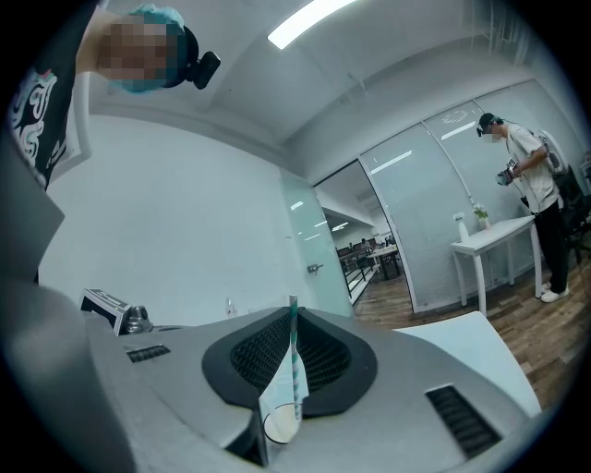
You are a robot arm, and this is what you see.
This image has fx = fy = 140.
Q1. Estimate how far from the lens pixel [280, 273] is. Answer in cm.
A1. 126.7 cm

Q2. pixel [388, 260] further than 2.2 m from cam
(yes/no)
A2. Yes

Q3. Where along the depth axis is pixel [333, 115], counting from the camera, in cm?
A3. 202.2 cm

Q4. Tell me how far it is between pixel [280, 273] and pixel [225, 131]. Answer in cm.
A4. 200.3 cm

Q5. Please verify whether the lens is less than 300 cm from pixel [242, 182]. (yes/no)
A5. Yes

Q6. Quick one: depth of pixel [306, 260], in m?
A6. 1.484 m

